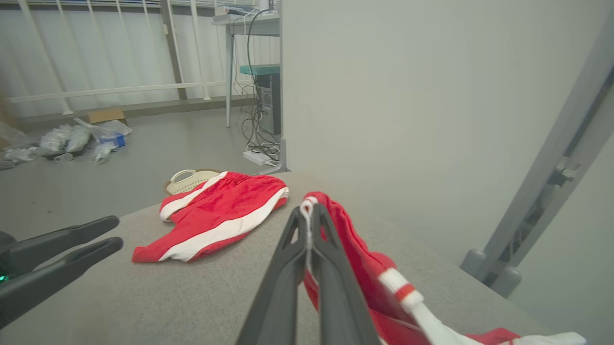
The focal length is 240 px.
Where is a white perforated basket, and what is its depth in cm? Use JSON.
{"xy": [187, 179], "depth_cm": 102.8}
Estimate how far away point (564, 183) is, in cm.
41.4
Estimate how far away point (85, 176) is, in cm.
123.8
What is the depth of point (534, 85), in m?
0.405
